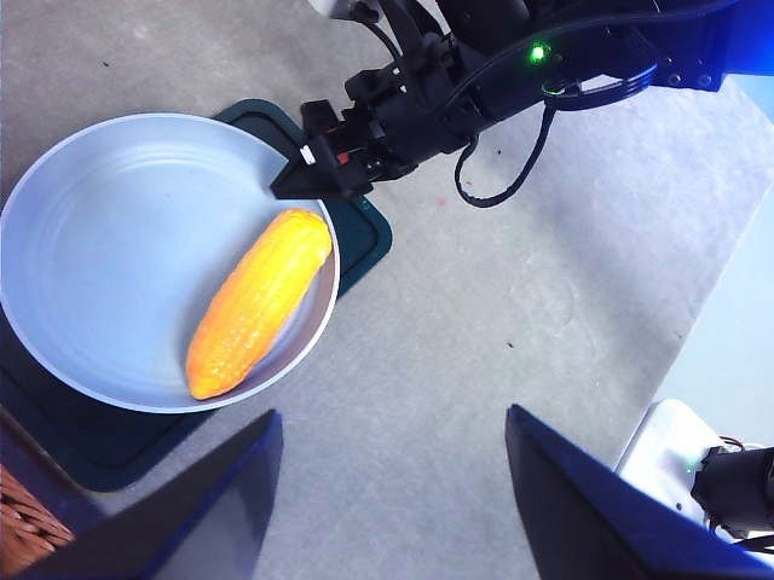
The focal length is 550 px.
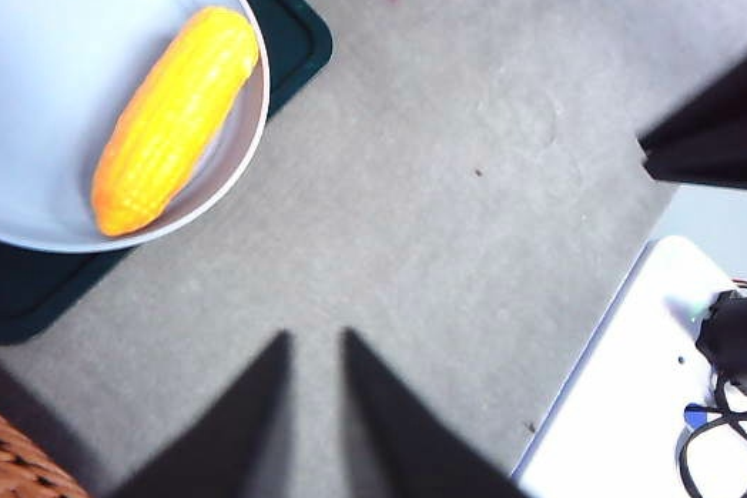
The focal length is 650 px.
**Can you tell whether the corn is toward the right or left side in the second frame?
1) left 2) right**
1) left

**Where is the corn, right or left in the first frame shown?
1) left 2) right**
1) left

